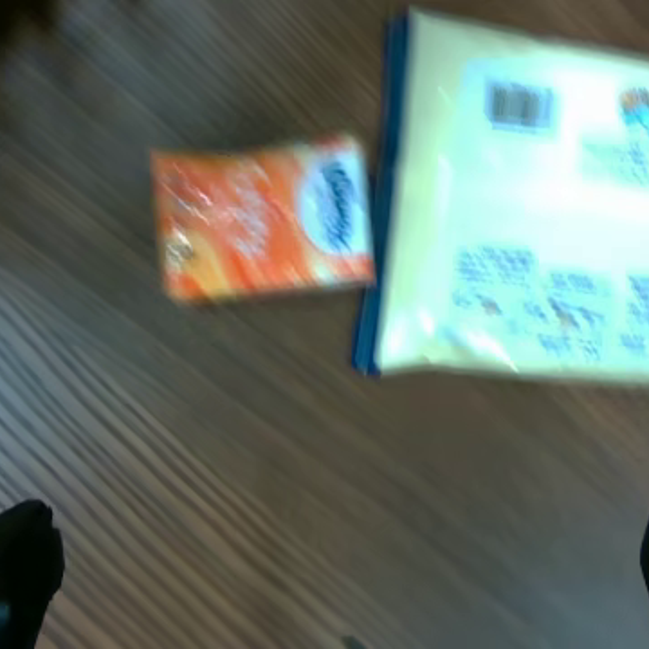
Prompt: Say how far the tool tip is from the packet near [262, 213]. Answer in inches. Number only.
Response: 5.8

